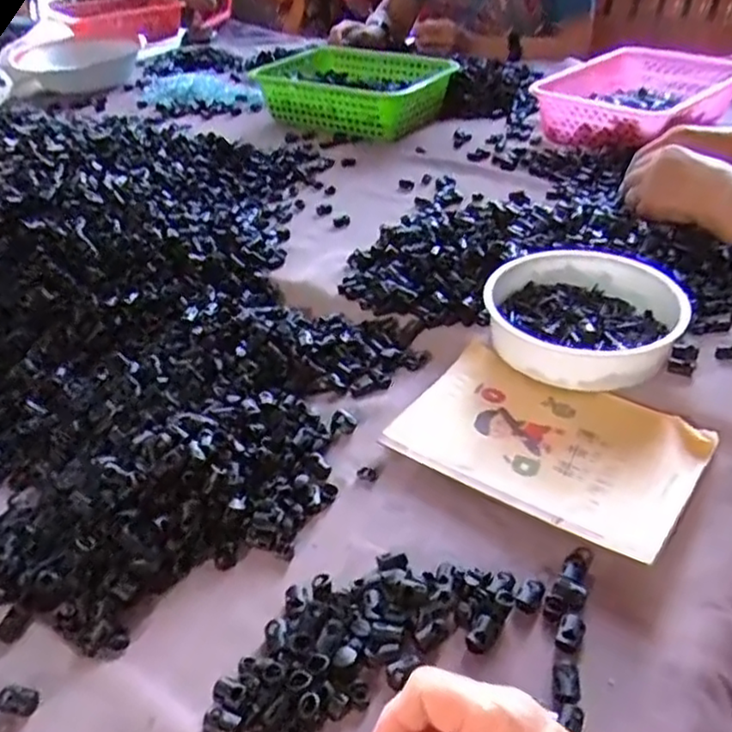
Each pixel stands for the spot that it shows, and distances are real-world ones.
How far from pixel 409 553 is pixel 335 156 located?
2.202 feet

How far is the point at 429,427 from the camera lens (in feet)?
1.674

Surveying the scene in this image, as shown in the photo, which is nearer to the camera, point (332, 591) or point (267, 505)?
point (332, 591)

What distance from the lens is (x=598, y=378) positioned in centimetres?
52.1

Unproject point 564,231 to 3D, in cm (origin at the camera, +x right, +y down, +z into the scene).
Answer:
(21.5, -14.6, 71.6)

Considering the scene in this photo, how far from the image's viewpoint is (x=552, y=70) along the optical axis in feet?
4.041

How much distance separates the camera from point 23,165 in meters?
0.675

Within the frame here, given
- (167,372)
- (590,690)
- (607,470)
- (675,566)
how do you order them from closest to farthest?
(590,690) < (675,566) < (607,470) < (167,372)

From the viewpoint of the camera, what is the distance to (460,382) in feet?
1.813

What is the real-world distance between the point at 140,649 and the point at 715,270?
1.975ft

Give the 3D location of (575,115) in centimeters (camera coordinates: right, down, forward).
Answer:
(29.2, -34.9, 92.0)

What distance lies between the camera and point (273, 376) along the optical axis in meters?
0.577

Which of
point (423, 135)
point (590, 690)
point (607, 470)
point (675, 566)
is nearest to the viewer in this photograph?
point (590, 690)

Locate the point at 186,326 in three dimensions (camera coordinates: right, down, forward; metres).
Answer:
(-0.162, -0.036, 0.593)

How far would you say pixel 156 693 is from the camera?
369 millimetres

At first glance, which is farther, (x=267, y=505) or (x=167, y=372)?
(x=167, y=372)

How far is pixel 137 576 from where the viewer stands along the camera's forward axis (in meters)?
0.421

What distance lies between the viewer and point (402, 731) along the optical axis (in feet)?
0.956

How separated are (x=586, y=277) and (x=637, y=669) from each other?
1.209 ft

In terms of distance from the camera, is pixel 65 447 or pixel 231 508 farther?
pixel 65 447

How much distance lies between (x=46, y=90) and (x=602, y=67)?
1082 millimetres

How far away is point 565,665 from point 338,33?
1.258 m

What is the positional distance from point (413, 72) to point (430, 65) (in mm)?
37
